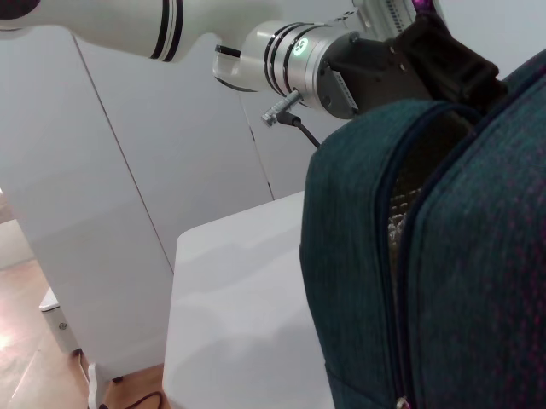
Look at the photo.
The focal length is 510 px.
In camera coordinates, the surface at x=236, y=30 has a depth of 43 centimetres.
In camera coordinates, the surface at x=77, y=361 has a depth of 224 centimetres.
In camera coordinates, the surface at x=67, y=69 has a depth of 147 centimetres.
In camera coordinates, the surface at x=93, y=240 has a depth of 172 centimetres.
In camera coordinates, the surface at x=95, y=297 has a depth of 182 centimetres.
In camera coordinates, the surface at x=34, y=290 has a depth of 312 centimetres.
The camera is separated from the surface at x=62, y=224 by 169 centimetres.
